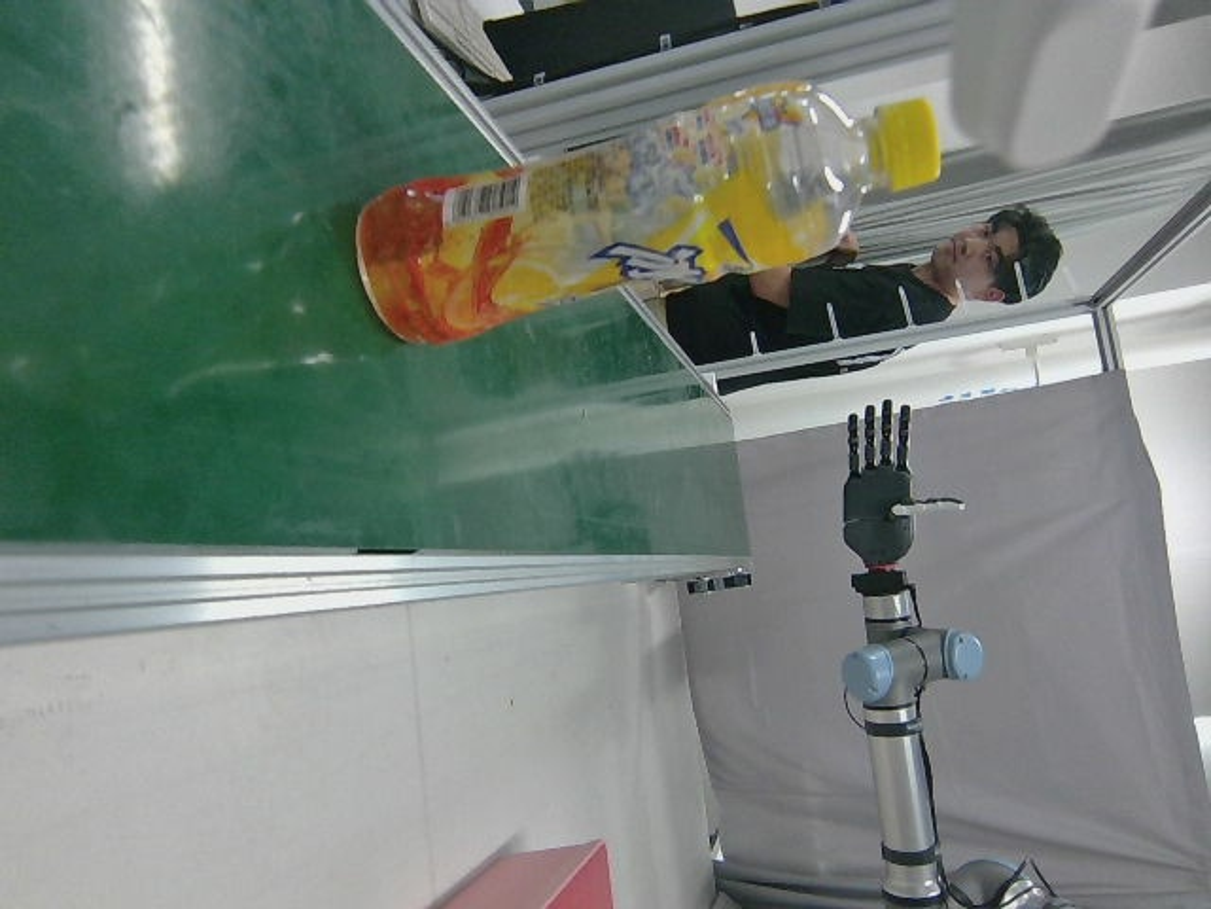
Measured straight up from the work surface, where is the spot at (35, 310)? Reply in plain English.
Relative to the work surface, the height of the spot at (35, 310) is 0.0 cm.
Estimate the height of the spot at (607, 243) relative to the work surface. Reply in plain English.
The spot at (607, 243) is 9.9 cm above the work surface.
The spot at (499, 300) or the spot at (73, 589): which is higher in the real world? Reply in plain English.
The one that's higher is the spot at (499, 300).
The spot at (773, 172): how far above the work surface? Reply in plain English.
Measured up from the work surface, the spot at (773, 172) is at 16.2 cm.
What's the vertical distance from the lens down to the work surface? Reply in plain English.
The lens's height over the work surface is 16.7 cm.
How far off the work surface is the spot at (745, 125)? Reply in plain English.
The spot at (745, 125) is 15.4 cm above the work surface.
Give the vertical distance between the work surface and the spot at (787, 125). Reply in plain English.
The spot at (787, 125) is 16.9 cm above the work surface.
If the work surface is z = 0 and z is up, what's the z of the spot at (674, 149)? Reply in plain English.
Measured up from the work surface, the spot at (674, 149) is at 12.8 cm.
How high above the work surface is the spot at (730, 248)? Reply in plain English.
Relative to the work surface, the height of the spot at (730, 248) is 14.3 cm.
